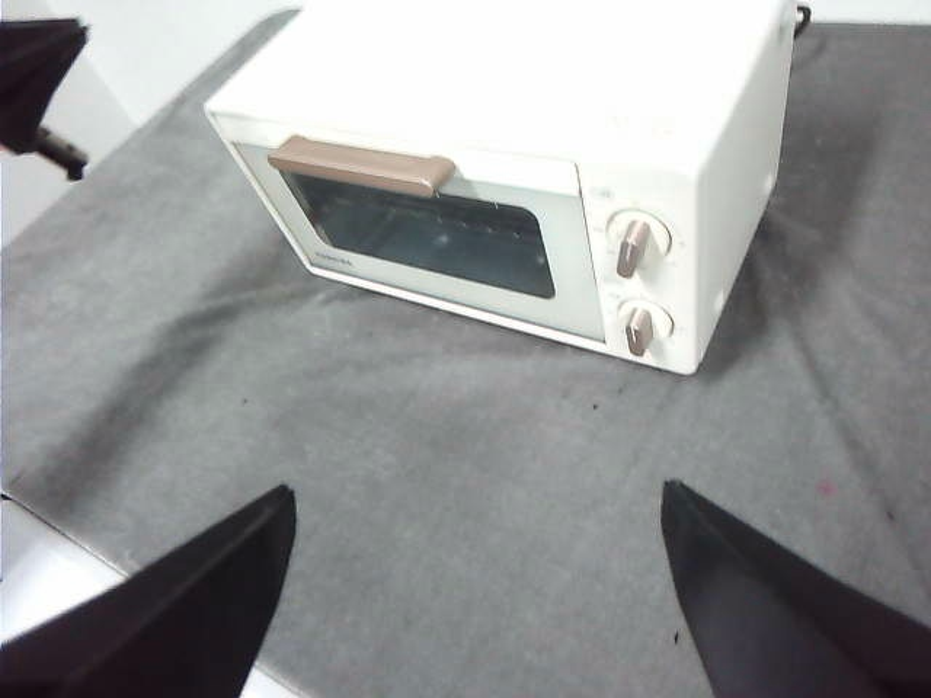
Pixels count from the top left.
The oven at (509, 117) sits 302 mm from the gripper's fingertips.
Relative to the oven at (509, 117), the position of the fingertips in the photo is lower.
